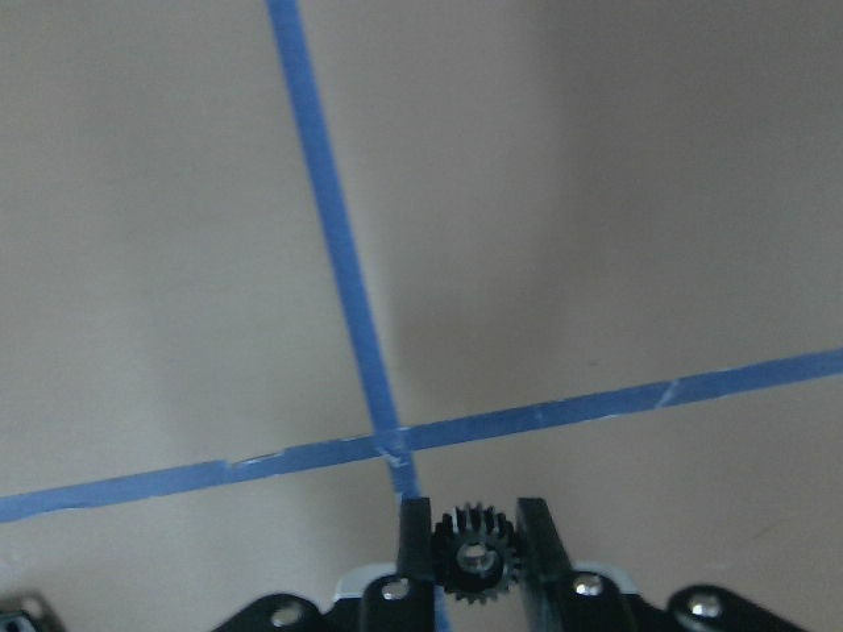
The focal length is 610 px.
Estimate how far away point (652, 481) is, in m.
0.231
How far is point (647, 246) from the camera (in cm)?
21.6
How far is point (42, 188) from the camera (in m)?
0.213
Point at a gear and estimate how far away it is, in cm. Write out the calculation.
Position in the image: (476, 556)
Opposite edges: (465, 505), (484, 600)
Apparent size = sqrt((484 - 465)^2 + (600 - 505)^2) = 97 px
Actual size ≈ 2.2 cm
Depth = focal length * actual size / apparent size = 610 * 2.2 / 97 = 13.8 cm
